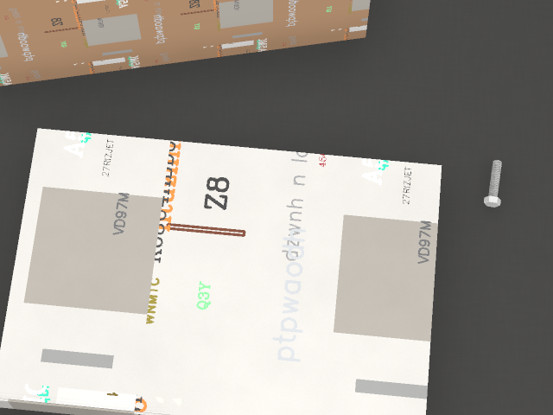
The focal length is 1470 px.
Question: Range to the point at x=172, y=45?
[A] 804 mm
[B] 445 mm
Answer: [A] 804 mm

Question: Depth reading at the bolt at x=494, y=186?
[A] 394 mm
[B] 196 mm
[C] 793 mm
Answer: [C] 793 mm

Question: From this vantage point, how far off is the point at x=306, y=80?
[A] 92 mm
[B] 821 mm
[C] 396 mm
[D] 191 mm
Answer: [B] 821 mm

